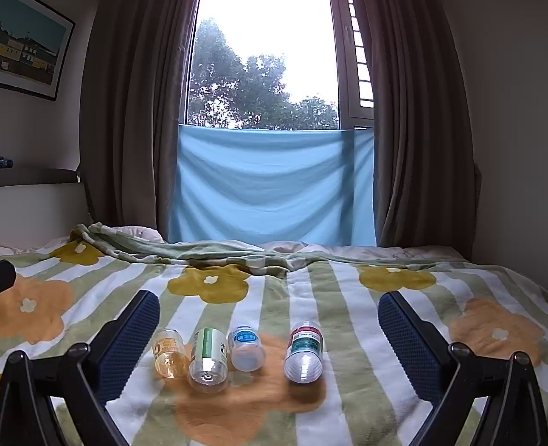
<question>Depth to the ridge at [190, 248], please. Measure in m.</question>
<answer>roughly 0.90 m</answer>
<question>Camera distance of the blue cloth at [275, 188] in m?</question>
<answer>roughly 1.30 m</answer>
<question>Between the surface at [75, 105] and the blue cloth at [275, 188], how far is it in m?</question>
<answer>roughly 1.27 m</answer>
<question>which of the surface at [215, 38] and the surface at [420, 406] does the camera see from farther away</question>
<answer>the surface at [215, 38]</answer>
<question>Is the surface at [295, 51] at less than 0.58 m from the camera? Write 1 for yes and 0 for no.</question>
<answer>0</answer>
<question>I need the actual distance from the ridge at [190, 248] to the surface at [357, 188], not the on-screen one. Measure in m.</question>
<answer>roughly 0.89 m</answer>
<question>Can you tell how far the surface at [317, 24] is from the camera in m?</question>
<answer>roughly 1.20 m</answer>
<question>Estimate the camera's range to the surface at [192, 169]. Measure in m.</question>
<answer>roughly 1.25 m</answer>
